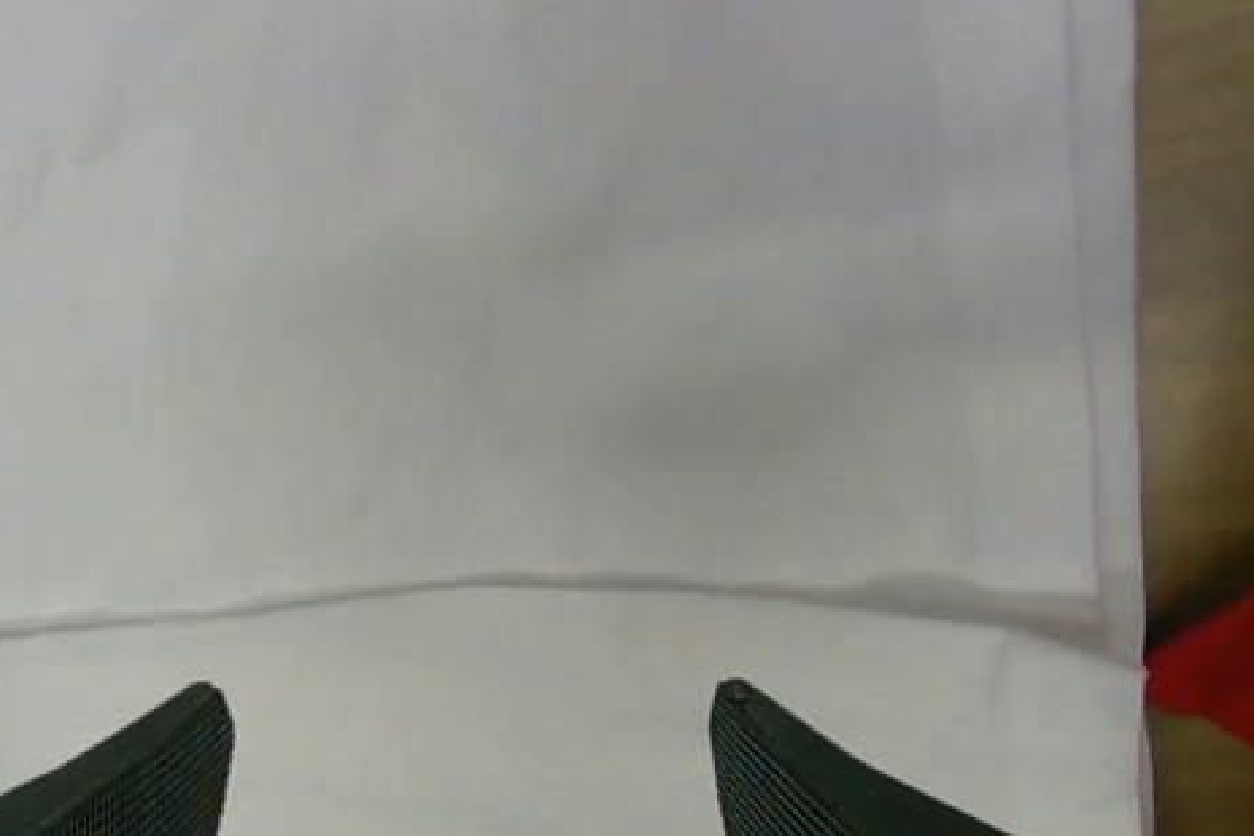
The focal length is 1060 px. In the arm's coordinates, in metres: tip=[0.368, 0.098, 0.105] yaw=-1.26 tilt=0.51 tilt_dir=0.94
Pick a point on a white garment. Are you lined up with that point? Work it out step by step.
White garment: pixel (268, 295)
Where the gripper would land: (607, 475)
Error right in the image ≈ -0.075 m
Error up in the image ≈ 0.035 m
Image right, in the arm's axes = (cos(yaw), sin(yaw)) = (cos(-1.26), sin(-1.26)) = (0.306, -0.952)
Image up, in the arm's axes = (-sin(yaw), cos(yaw)) = (0.952, 0.306)
Move = error right × image right + error up × image up = -0.075 × (0.306, -0.952) + 0.035 × (0.952, 0.306) = (0.010, 0.082) m
Goal = tip + move = (0.368, 0.098) + (0.010, 0.082) = (0.378, 0.180) m
Length of the move = √(0.010² + 0.082²) = 0.083 m
Lined up (within 0.02 m)? 0.083 ≥ 0.02, so no
